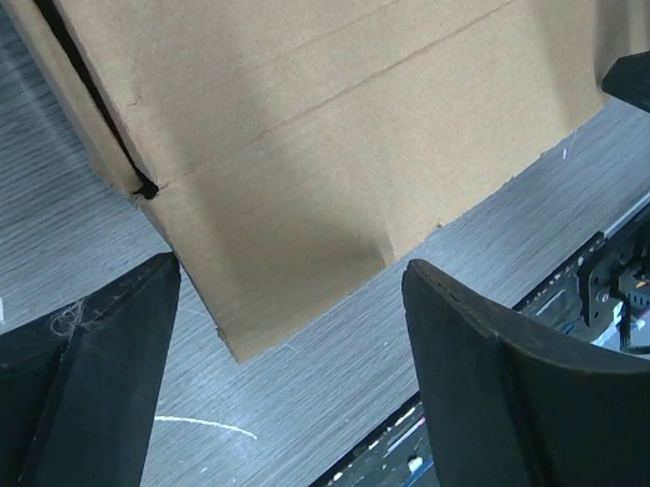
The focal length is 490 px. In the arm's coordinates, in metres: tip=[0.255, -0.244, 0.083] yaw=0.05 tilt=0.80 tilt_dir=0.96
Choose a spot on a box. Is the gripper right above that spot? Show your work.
Box: at (320, 90)
Going straight down, the gripper lands at: (286, 258)
Offset right in the image ≈ 0.004 m
Offset up in the image ≈ 0.051 m
Image right, in the arm's axes = (cos(yaw), sin(yaw)) = (cos(0.05), sin(0.05)) = (0.999, 0.050)
Image up, in the arm's axes = (-sin(yaw), cos(yaw)) = (-0.050, 0.999)
Move = offset right × image right + offset up × image up = 0.004 × (0.999, 0.050) + 0.051 × (-0.050, 0.999) = (0.001, 0.051) m
Target = tip + move = (0.255, -0.244) + (0.001, 0.051) = (0.256, -0.193) m
Distance to move = √(0.001² + 0.051²) = 0.051 m
Lined up (within 0.02 m)? 0.051 ≥ 0.02, so no
